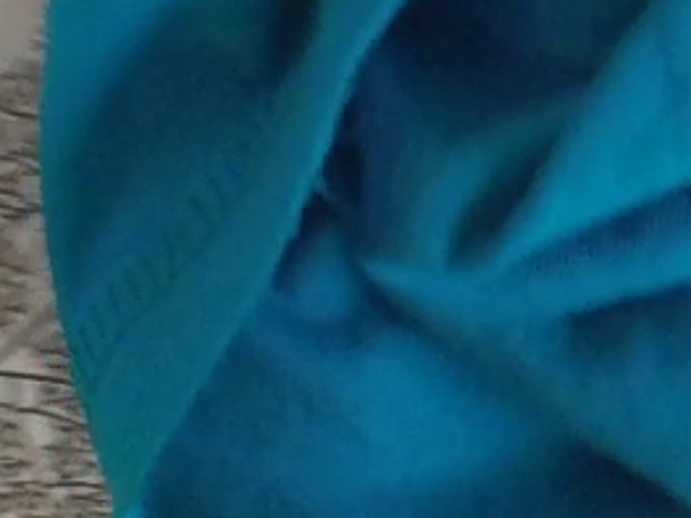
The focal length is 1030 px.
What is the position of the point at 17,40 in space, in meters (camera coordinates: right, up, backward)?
(-0.034, 0.023, -0.103)

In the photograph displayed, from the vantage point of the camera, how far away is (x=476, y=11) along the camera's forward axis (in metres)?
0.098

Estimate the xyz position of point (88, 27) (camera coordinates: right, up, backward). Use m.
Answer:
(-0.025, 0.022, -0.095)

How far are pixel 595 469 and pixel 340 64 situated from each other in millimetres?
45

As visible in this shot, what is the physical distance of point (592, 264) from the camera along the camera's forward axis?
0.311ft

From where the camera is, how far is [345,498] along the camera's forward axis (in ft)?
0.331

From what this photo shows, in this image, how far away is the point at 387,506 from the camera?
0.332 feet

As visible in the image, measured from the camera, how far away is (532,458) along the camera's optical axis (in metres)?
0.102

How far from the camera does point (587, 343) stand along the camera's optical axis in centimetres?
9.6

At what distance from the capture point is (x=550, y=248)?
3.76 inches

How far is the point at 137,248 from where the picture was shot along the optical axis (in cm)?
9.6

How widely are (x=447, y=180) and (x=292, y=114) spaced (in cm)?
1.5

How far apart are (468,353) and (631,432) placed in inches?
0.62

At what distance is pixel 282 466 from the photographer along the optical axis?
0.100m

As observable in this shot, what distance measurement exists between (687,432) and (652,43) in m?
0.034

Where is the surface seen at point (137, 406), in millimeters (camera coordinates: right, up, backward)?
(-20, -14, -95)
